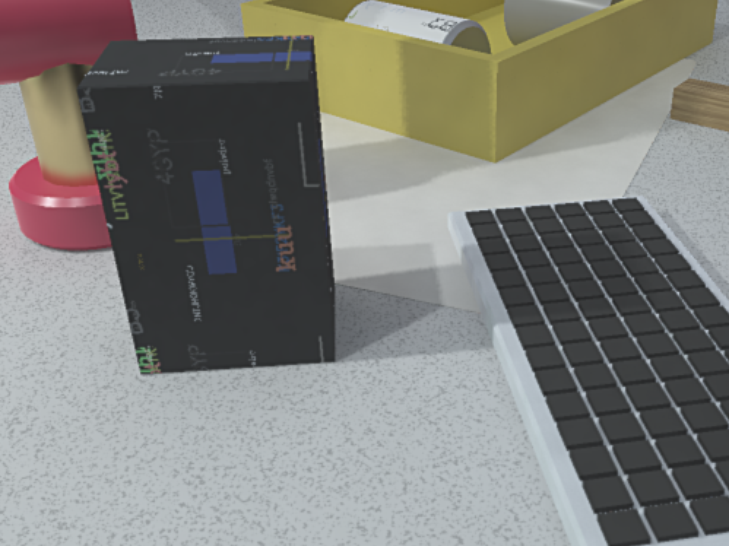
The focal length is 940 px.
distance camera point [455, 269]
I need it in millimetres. About 554mm.
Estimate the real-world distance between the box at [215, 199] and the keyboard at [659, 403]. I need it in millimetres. About 219mm.
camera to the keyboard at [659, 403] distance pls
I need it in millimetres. About 406mm.
